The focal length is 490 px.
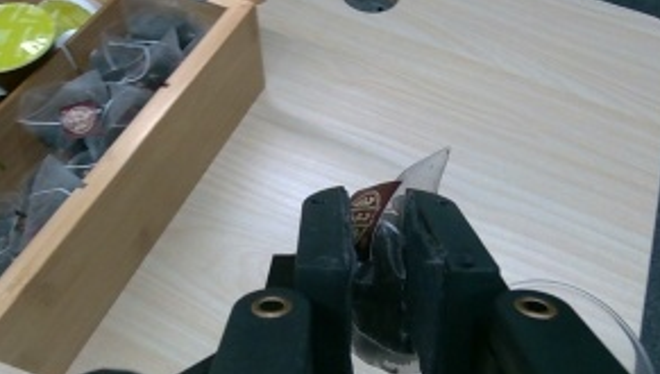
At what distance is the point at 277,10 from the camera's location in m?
0.41

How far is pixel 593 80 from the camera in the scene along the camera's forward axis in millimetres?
379

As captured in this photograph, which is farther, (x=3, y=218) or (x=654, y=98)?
(x=654, y=98)

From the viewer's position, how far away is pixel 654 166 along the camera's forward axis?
33.9 centimetres

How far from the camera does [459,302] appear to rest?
0.07 metres

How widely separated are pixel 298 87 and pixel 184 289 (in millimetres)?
167

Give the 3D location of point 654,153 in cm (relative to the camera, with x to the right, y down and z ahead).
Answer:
(22.9, -2.4, 34.5)

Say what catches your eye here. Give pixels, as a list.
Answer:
- clear pyramid tea bag [386,207]

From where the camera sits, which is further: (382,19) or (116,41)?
(382,19)

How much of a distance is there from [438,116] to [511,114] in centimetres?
5.4

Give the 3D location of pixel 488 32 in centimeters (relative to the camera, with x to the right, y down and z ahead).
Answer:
(12.9, -12.6, 40.3)

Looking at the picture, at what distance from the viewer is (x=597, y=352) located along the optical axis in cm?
6.1

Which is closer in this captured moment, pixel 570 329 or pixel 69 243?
pixel 570 329

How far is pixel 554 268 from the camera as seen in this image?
297mm

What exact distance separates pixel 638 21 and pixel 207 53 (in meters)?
0.36

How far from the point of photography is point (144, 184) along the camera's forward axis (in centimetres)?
26.2

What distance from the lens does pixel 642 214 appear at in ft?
1.04

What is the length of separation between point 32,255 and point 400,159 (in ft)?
0.72
